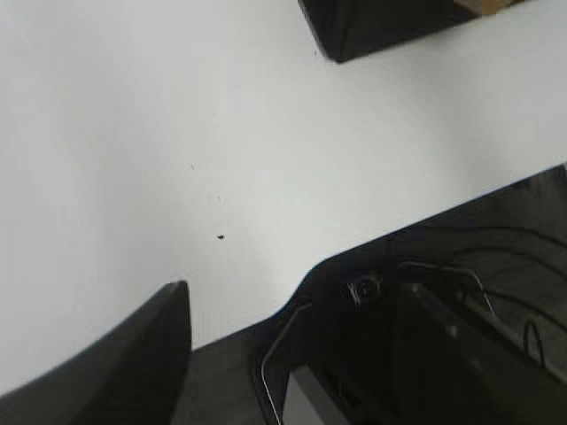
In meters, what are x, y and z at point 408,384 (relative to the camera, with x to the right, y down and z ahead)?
(0.031, 0.046, 0.107)

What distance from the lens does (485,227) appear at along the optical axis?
1119mm

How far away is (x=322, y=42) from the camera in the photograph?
14.28 inches

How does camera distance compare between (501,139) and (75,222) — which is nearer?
(75,222)

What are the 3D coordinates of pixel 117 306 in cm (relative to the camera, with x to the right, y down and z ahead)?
(-11.8, 7.7, 31.0)

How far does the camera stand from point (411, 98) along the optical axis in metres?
0.369

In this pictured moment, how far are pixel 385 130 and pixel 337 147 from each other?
44 millimetres

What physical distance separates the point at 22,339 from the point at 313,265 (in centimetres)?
20.8

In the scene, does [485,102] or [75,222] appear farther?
[485,102]

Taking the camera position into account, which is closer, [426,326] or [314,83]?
[426,326]

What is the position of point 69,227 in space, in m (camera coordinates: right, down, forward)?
(-0.153, 0.021, 0.314)

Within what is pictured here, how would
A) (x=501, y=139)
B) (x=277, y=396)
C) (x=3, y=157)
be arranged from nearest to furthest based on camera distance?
(x=3, y=157) → (x=501, y=139) → (x=277, y=396)

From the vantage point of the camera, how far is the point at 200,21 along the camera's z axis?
34.9cm

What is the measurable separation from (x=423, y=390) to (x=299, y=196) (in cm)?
24.7

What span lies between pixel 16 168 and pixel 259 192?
17.4 centimetres

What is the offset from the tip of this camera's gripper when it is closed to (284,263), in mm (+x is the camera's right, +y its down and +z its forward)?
(-1, 18, 212)

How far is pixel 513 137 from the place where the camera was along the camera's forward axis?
378 millimetres

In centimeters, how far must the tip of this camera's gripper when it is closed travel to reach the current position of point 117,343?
4.9

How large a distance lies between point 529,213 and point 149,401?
4.072 ft

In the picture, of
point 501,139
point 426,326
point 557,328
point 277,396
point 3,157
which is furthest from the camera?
point 557,328

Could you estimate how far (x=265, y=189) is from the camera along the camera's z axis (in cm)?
33.8

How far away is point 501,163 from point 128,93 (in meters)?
0.310

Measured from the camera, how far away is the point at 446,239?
43.16 inches

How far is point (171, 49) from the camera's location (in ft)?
1.124

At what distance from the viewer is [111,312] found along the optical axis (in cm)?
30.9

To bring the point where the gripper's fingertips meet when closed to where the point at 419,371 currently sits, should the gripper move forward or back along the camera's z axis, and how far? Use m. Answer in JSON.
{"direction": "back", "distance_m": 0.020}

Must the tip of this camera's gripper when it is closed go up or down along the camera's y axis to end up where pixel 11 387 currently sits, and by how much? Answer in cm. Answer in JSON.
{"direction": "down", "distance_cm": 9.5}
